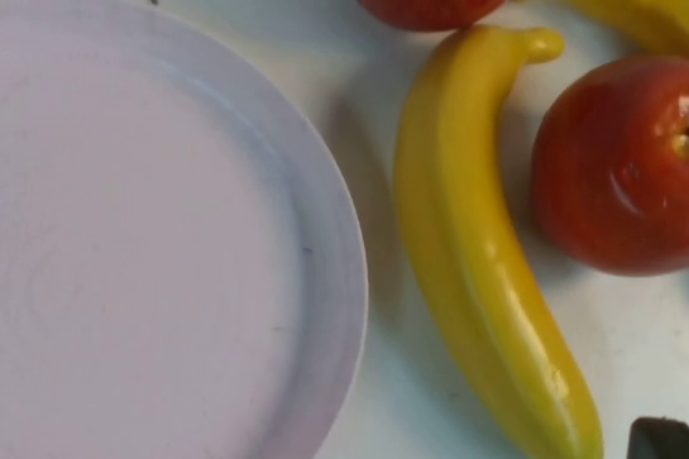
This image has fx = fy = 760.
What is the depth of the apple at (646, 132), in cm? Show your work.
Actual size ≈ 7.5 cm
Opposite edges: (646, 56), (646, 273)
Size in the image = 273 - 56 = 217 px
Depth = focal length × actual size / size in the image = 760 × 7.5 / 217 = 26.3 cm
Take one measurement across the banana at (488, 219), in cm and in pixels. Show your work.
Actual size ≈ 15.0 cm
Opposite edges: (470, 29), (509, 435)
Size in the image = √((509 - 470)² + (435 - 29)²) = 408 px
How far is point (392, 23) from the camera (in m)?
0.278
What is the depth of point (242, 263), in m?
0.270
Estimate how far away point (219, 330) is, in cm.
26.5
